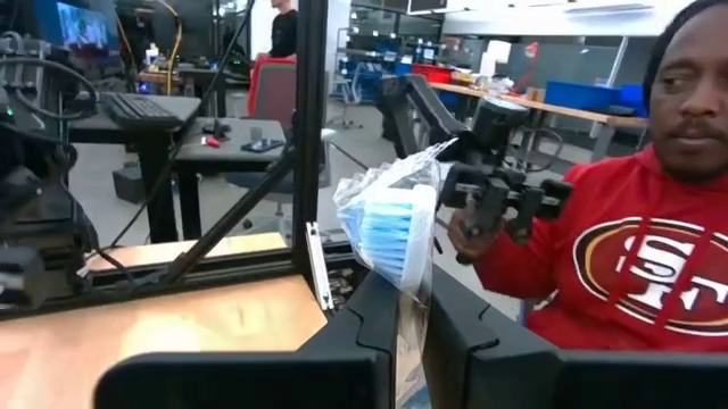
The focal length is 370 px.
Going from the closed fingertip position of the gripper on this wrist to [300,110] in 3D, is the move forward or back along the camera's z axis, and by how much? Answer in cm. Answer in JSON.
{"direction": "forward", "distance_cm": 45.9}

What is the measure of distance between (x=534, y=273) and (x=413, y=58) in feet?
18.06

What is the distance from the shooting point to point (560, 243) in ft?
1.94

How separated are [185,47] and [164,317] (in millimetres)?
3217

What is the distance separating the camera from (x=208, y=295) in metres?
0.59

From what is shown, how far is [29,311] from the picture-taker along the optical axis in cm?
50.3

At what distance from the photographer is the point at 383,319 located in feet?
0.23

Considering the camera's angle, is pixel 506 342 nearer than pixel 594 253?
Yes

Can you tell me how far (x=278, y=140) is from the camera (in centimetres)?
129.7

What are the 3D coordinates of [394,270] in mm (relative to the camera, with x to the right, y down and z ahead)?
(7, 16, 91)

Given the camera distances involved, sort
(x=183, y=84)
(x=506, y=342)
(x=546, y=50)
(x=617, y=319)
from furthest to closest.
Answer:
1. (x=546, y=50)
2. (x=183, y=84)
3. (x=617, y=319)
4. (x=506, y=342)

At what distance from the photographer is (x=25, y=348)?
0.46 meters

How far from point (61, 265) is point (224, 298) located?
0.22 meters

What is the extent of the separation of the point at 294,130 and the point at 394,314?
1.786ft

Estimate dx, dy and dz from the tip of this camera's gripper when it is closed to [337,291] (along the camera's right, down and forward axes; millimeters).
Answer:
(-63, 129, 548)

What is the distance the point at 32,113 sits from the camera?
0.41 meters

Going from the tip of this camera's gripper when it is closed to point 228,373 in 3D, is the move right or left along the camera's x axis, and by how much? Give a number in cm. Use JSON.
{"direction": "left", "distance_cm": 2.4}

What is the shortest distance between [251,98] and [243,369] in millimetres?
2719

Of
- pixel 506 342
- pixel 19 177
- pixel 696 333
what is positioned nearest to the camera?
pixel 506 342

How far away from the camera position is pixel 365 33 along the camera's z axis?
5.48m

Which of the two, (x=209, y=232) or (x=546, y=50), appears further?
(x=546, y=50)

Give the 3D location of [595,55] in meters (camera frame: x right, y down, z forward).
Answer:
(2.547, -1.708, 4.066)

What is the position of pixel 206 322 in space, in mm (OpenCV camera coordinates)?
(-235, 167, 538)

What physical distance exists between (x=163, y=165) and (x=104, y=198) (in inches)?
88.01

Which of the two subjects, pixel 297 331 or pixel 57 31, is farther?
pixel 57 31

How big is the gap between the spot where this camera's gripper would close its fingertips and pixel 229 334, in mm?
485

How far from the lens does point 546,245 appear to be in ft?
1.96
